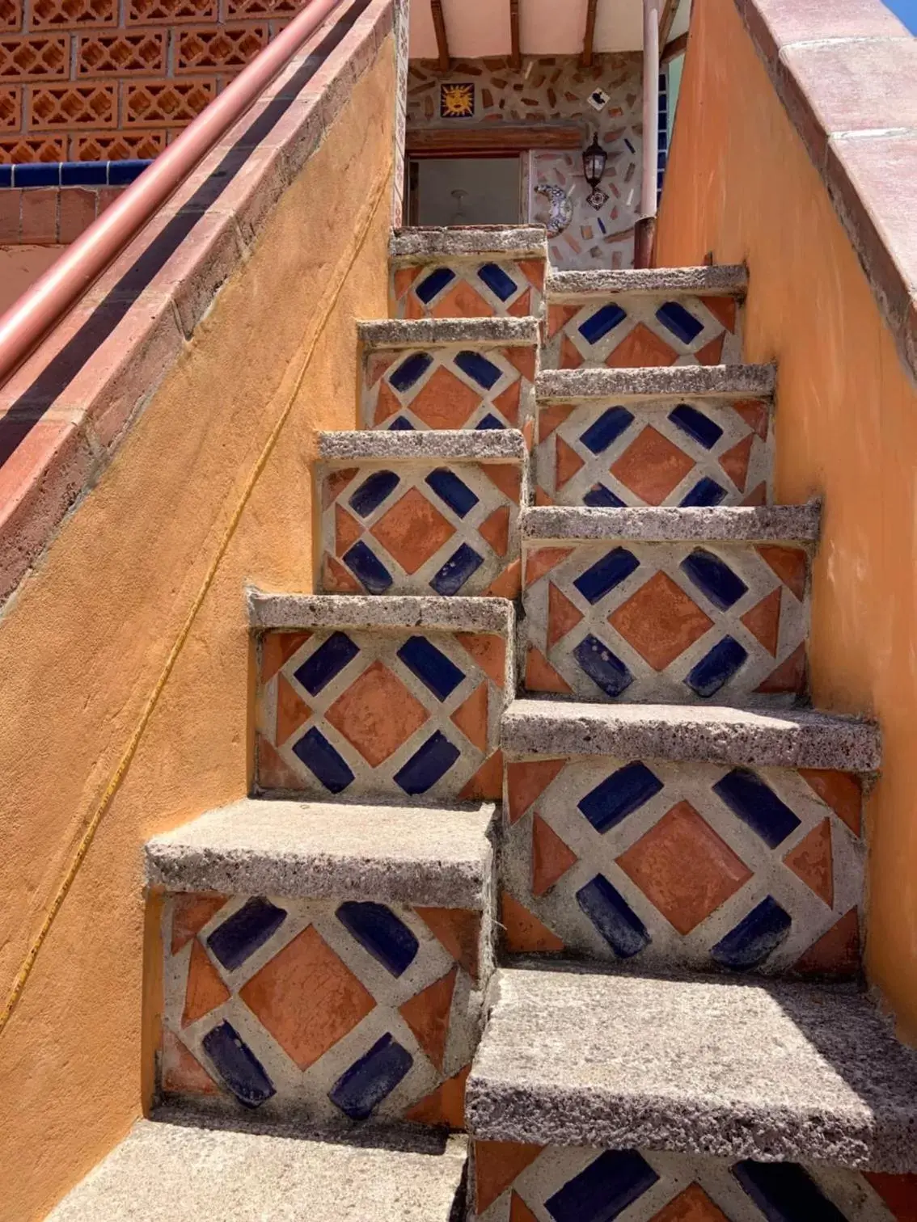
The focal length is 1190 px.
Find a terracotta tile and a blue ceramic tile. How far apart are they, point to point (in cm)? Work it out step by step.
Terracotta tile: pixel (307, 997), depth ≈ 105.1 cm
Blue ceramic tile: pixel (370, 1079), depth ≈ 103.0 cm
Offset in the image plane ≈ 8.6 cm
Depth offset = 105.1 - 103.0 = 2.1 cm
Straight-line distance = √(offset in the image plane² + depth offset²) = √(8.6² + 2.1²) = 8.9 cm
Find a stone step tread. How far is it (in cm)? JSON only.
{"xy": [691, 735], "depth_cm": 110.7}
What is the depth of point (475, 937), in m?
1.034
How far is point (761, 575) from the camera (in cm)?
131.6
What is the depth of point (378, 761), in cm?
126.1
